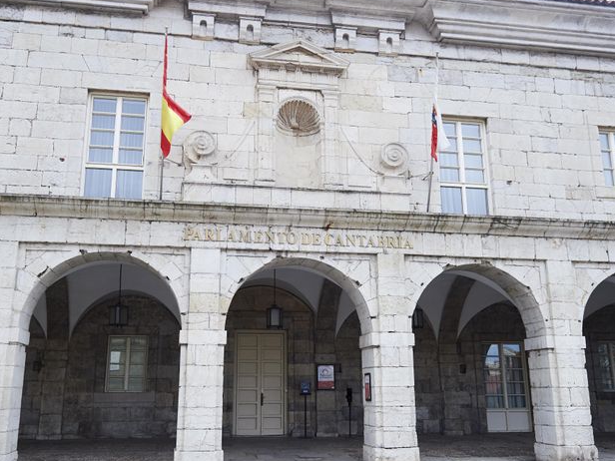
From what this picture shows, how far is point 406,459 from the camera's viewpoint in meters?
9.30

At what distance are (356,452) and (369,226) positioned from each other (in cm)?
422

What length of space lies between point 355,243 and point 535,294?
125 inches

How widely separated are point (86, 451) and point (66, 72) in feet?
21.9

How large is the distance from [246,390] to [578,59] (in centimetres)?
967

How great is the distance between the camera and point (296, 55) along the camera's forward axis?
10.8 meters

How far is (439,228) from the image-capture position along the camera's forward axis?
403 inches

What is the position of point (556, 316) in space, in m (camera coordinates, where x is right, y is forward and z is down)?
(4.15, 10.36, 1.44)

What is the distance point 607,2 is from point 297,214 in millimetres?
7302

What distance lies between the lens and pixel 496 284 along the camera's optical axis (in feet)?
36.9

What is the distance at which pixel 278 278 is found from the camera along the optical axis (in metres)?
13.6

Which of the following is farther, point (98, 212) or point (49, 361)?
point (49, 361)

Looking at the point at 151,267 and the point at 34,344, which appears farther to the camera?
the point at 34,344

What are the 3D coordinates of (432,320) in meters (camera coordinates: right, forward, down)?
(2.91, 14.40, 2.10)

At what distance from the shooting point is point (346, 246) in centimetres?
995

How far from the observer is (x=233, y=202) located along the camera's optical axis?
9.80 meters

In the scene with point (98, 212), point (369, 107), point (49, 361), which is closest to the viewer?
point (98, 212)

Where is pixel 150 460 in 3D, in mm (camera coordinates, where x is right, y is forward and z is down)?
(-2555, 9943, 3738)

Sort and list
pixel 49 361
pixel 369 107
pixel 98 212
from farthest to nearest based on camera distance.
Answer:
pixel 49 361 → pixel 369 107 → pixel 98 212

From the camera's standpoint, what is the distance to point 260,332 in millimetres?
13965

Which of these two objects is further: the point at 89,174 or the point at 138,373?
the point at 138,373

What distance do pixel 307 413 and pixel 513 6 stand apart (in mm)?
9341

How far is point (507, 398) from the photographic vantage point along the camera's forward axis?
1489 cm
